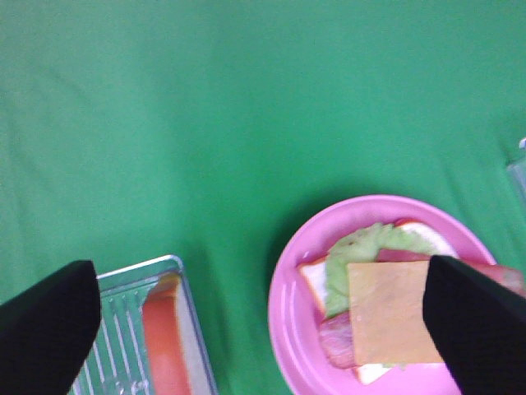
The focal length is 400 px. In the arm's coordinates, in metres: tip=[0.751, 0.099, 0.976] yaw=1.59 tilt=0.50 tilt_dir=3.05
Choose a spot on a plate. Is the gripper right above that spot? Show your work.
Plate: pixel (294, 318)
Where the gripper would land: (237, 249)
Gap right in the picture ≈ 0.051 m
Gap up in the picture ≈ -0.059 m
Picture right, in the arm's axes = (cos(yaw), sin(yaw)) = (cos(1.59), sin(1.59)) = (-0.019, 1.000)
Picture up, in the arm's axes = (-sin(yaw), cos(yaw)) = (-1.000, -0.019)
Move = gap right × picture right + gap up × picture up = 0.051 × (-0.019, 1.000) + (-0.059) × (-1.000, -0.019) = (0.058, 0.052) m
Target = tip + move = (0.751, 0.099) + (0.058, 0.052) = (0.809, 0.151) m
Length of the move = √(0.058² + 0.052²) = 0.078 m
Lined up (within 0.02 m)? 0.078 ≥ 0.02, so no
